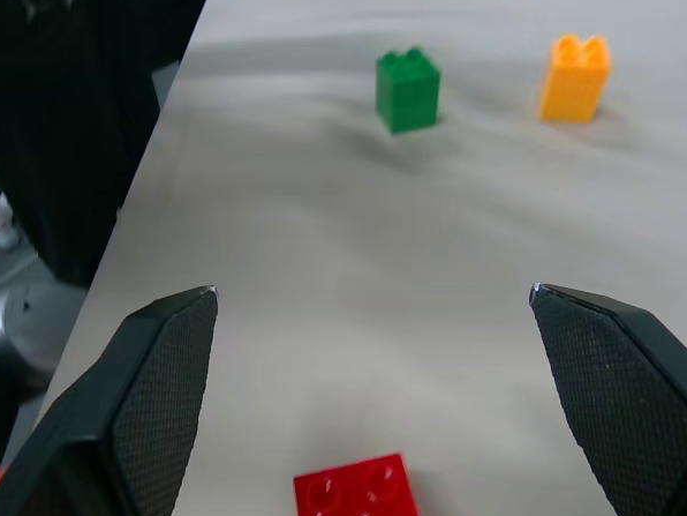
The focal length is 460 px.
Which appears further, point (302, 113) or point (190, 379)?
point (302, 113)

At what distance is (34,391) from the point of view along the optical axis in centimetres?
35.2

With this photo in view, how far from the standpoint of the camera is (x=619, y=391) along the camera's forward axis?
0.240 ft

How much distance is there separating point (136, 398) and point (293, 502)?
2.91 inches

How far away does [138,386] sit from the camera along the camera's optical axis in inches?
2.47

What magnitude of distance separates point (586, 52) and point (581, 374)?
0.799 feet

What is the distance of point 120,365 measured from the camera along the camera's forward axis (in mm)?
65

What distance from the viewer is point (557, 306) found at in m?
0.09

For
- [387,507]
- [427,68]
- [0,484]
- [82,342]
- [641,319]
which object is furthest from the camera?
[427,68]

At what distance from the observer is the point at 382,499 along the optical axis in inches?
4.46

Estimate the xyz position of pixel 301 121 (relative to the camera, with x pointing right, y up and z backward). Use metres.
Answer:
(-0.027, 0.088, -0.295)

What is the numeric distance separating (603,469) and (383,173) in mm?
198

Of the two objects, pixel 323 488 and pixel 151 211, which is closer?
pixel 323 488

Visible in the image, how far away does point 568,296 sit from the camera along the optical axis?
89 millimetres

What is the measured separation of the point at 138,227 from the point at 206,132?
0.297ft

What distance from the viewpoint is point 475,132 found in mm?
278

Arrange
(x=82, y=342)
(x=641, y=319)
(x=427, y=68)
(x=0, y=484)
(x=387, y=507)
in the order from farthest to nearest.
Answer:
1. (x=427, y=68)
2. (x=82, y=342)
3. (x=387, y=507)
4. (x=641, y=319)
5. (x=0, y=484)

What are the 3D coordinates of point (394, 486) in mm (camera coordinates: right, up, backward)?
(13, -58, -115)

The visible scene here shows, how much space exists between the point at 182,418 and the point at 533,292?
7.6 cm

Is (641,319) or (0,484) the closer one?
(0,484)

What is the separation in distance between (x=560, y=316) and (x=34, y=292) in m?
0.40

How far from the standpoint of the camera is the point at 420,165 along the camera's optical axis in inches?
10.20

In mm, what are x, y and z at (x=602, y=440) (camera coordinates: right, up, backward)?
(44, -31, -78)
